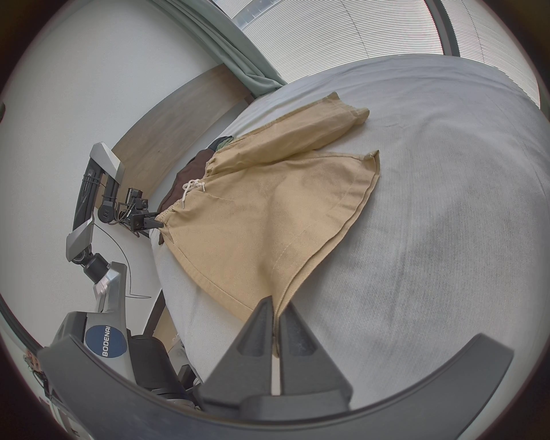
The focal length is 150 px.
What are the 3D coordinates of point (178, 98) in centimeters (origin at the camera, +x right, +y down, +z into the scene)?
(-67.7, -86.0, 74.6)

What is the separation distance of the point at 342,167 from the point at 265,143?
0.162 m

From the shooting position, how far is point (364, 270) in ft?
0.372

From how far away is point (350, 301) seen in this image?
10.7 centimetres

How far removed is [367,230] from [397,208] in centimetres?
3.8

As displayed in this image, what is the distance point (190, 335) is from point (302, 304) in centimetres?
19.5

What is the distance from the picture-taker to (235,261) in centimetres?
19.2

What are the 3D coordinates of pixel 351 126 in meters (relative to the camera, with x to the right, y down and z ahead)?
(0.129, -0.156, 0.204)

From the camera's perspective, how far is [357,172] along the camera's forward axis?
160mm

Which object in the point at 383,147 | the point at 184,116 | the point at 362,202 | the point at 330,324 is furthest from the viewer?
the point at 184,116

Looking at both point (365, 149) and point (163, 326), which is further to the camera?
point (163, 326)

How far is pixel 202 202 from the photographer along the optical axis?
1.037 feet

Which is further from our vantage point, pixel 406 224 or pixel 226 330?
pixel 226 330

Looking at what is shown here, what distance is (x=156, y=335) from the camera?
33.22 inches

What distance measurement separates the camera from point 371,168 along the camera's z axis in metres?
0.152

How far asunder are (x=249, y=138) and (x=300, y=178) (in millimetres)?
300

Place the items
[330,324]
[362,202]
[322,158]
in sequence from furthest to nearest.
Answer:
[322,158] → [362,202] → [330,324]

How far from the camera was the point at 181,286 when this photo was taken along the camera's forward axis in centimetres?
25.4

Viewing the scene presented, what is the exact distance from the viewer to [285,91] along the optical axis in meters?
0.766

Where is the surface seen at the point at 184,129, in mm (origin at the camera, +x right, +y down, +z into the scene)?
(-622, -627, 838)

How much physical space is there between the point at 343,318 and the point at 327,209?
0.341ft

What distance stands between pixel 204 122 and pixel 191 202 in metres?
0.968

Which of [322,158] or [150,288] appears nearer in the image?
[322,158]
